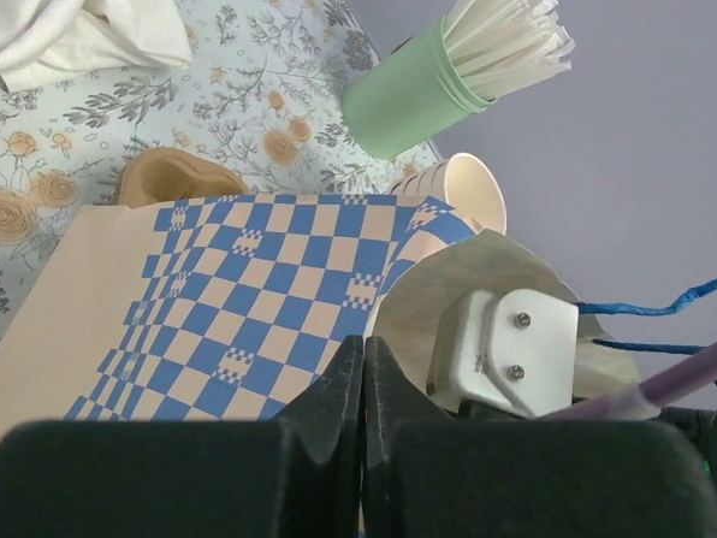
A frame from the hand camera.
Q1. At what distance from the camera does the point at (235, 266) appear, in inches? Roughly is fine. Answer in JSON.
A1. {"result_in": 8}

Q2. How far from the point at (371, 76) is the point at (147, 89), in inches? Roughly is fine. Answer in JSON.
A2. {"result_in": 10}

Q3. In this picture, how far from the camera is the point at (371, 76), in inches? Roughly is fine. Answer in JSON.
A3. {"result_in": 24}

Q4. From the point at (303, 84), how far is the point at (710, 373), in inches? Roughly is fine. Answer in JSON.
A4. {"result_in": 22}

